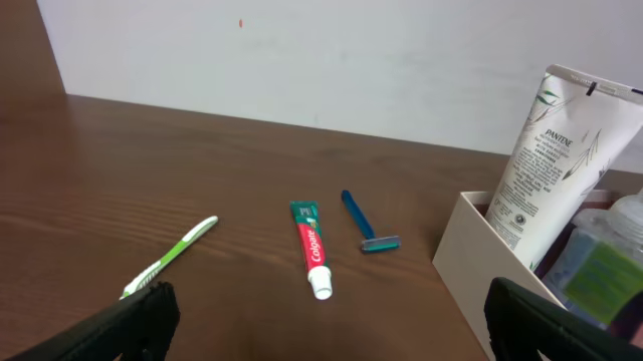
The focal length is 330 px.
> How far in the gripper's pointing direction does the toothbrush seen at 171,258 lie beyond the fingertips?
around 17.6 cm
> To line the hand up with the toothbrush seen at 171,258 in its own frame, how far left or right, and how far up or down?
left 14.6 cm, down 13.1 cm
